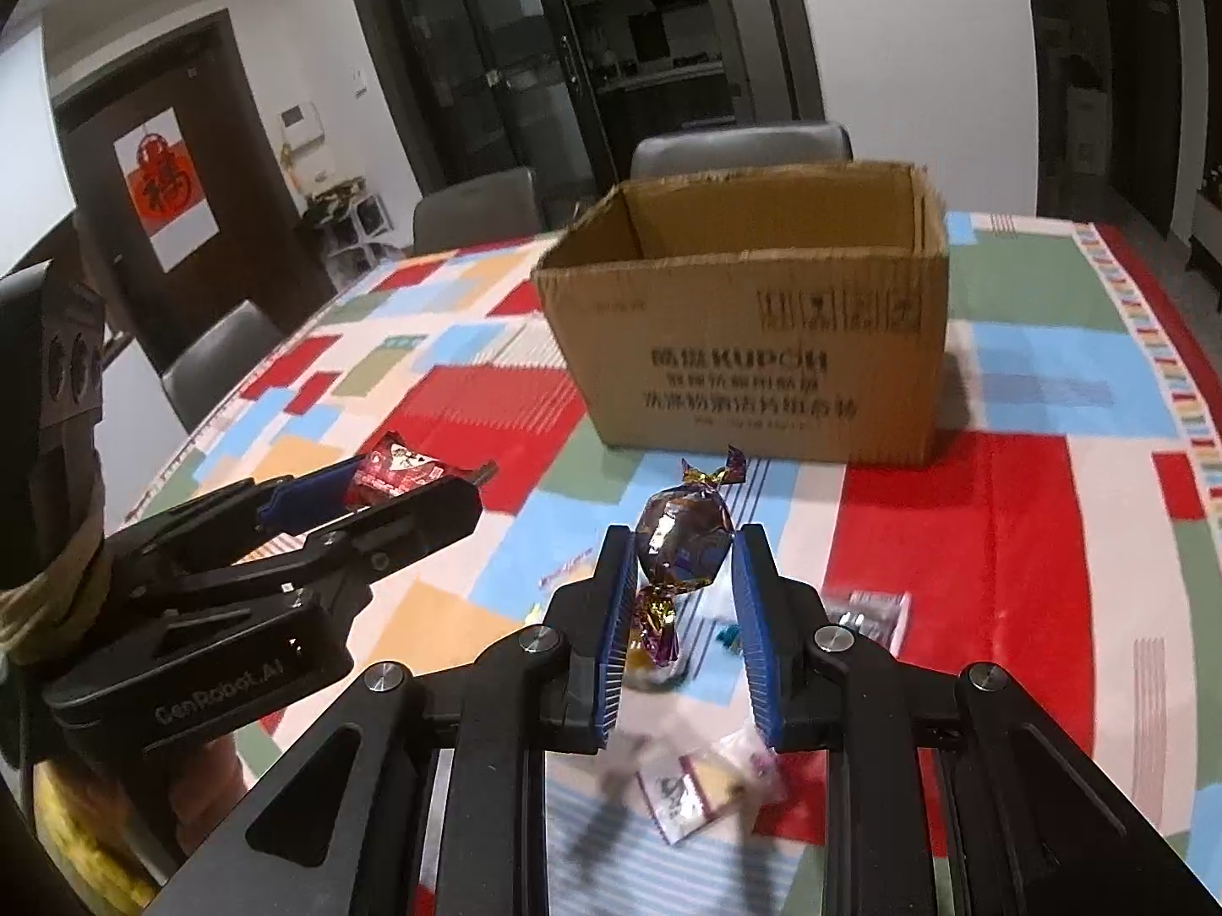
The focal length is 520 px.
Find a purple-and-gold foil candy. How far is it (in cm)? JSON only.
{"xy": [683, 532], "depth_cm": 11.3}
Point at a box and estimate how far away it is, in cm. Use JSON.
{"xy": [762, 311], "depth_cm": 26.1}
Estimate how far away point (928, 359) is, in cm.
24.8
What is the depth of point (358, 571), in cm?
10.3
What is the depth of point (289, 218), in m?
1.72
